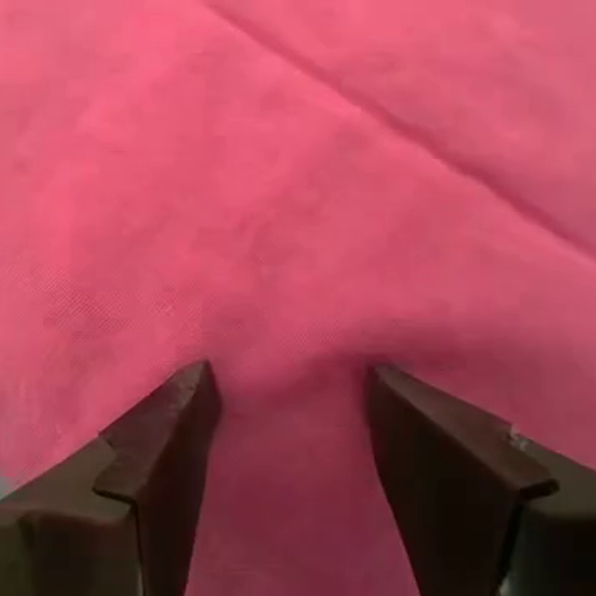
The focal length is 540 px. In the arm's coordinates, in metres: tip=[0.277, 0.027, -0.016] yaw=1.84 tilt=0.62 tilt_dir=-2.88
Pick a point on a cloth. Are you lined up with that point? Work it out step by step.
Cloth: at (287, 414)
Where the gripper would land, going straight down: (282, 397)
Gap right in the image ≈ 0.001 m
Gap up in the image ≈ -0.003 m
Image right, in the arm's axes = (cos(yaw), sin(yaw)) = (cos(1.84), sin(1.84)) = (-0.266, 0.964)
Image up, in the arm's axes = (-sin(yaw), cos(yaw)) = (-0.964, -0.266)
Move = gap right × image right + gap up × image up = 0.001 × (-0.266, 0.964) + (-0.003) × (-0.964, -0.266) = (0.003, 0.002) m
Target = tip + move = (0.277, 0.027) + (0.003, 0.002) = (0.280, 0.029) m
Distance to move = √(0.003² + 0.002²) = 0.004 m
Lined up (within 0.02 m)? 0.004 < 0.02, so yes
